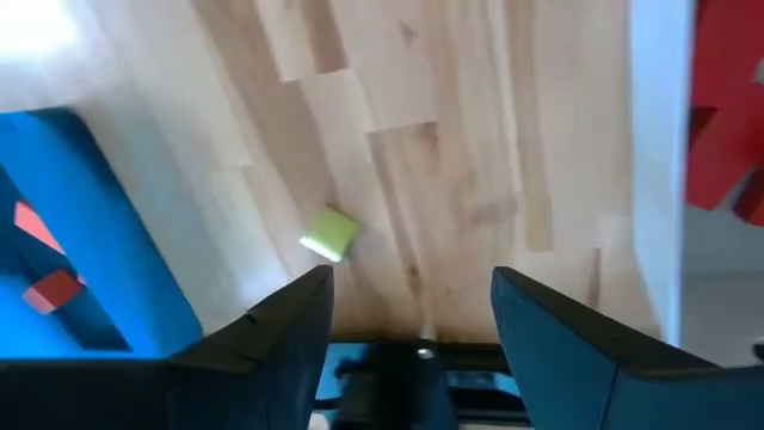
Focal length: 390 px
Prompt: Do you need to move left to be aligned with the red block at [56, 288]? Yes or no?
Response: yes

Prompt: I'd like to know the vertical offset, gripper frame, from my fingers' line to the red block at [56, 288]. Measure in mm.
Response: down 136 millimeters

Prompt: Tell me how much farther the gripper must advance to line up with the red block at [56, 288]. Measure in mm.
Response: approximately 230 millimeters

